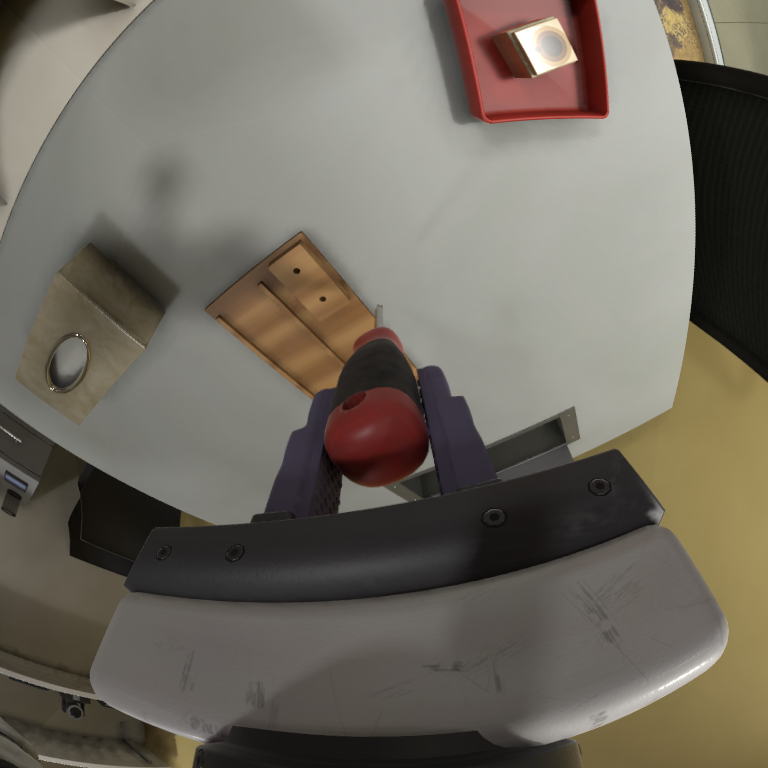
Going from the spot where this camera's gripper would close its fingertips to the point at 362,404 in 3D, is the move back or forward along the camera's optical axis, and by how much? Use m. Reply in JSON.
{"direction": "back", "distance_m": 0.049}

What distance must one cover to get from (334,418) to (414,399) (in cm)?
2.7

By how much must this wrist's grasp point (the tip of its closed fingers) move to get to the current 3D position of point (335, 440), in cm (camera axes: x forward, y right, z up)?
(-5.0, -1.3, -1.1)

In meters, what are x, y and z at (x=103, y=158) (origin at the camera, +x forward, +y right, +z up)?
(0.200, -0.256, 0.206)

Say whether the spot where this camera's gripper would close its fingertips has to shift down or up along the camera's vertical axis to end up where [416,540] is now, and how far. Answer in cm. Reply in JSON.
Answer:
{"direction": "down", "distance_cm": 2.1}

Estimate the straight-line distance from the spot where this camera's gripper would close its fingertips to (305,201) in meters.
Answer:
0.217

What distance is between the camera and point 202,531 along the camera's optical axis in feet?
0.221

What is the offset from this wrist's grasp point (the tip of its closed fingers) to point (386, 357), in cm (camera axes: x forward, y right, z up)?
(-1.8, 0.2, 1.6)

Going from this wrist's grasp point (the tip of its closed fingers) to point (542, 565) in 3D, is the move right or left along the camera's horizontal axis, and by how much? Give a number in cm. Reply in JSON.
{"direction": "right", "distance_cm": 2.6}

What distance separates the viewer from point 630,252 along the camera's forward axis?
0.328 m

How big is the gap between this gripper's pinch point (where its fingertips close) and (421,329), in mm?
257

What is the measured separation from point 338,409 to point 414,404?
0.95 inches

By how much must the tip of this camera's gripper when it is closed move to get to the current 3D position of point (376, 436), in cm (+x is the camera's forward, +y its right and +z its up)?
(-5.3, -0.1, -0.9)

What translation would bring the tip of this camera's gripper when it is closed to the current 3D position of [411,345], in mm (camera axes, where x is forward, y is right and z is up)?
(261, 34, 51)

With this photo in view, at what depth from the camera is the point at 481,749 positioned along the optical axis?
0.076ft

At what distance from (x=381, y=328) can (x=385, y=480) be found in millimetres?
95

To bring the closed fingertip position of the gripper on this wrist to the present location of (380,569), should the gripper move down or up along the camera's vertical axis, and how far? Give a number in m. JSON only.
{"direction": "down", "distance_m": 0.025}

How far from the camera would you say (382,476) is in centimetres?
10.5

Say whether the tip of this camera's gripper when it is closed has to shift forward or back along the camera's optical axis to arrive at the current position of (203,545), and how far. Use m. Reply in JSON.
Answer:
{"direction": "back", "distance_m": 0.089}

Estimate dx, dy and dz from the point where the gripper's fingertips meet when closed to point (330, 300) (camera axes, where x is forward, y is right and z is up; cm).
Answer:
(18.3, -5.1, 8.8)
